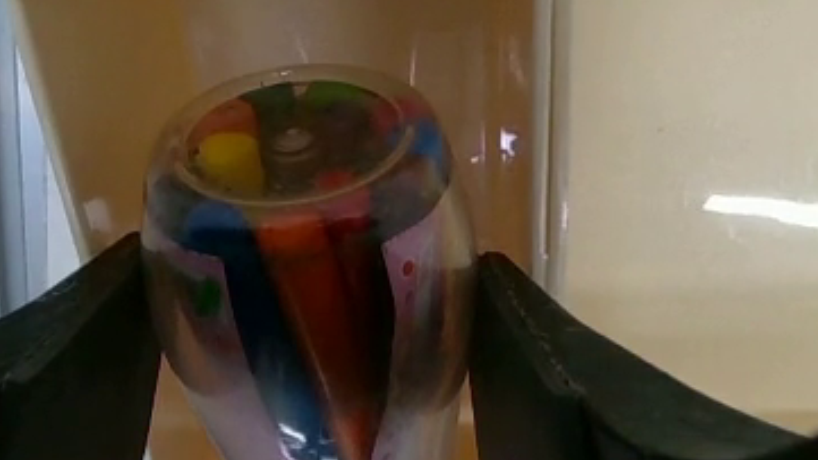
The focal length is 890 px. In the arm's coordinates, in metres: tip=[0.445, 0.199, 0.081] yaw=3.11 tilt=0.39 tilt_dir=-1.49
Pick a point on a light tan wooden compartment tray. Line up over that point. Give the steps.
Light tan wooden compartment tray: pixel (755, 109)
Going straight down, the gripper lands at: (315, 261)
Error right in the image ≈ 0.093 m
Error up in the image ≈ 0.002 m
Image right, in the arm's axes = (cos(yaw), sin(yaw)) = (cos(3.11), sin(3.11)) = (-1.000, 0.032)
Image up, in the arm's axes = (-sin(yaw), cos(yaw)) = (-0.032, -1.000)
Move = error right · image right + error up · image up = 0.093 · (-1.000, 0.032) + 0.002 · (-0.032, -1.000) = (-0.093, 0.001) m
Goal = tip + move = (0.445, 0.199) + (-0.093, 0.001) = (0.352, 0.200) m
Distance to move = √((-0.093)² + 0.001²) = 0.093 m
Lined up before the move (within 0.02 m)? 0.093 ≥ 0.02, so no
